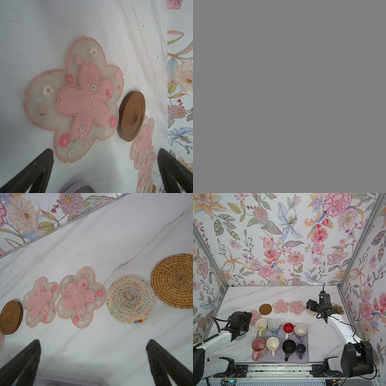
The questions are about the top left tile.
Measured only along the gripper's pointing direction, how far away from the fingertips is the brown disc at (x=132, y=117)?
137 mm.
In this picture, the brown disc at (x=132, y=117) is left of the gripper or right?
Right.
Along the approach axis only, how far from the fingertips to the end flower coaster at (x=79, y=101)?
64 mm.
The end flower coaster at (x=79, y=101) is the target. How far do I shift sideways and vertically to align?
32 mm to the left, 14 mm up.
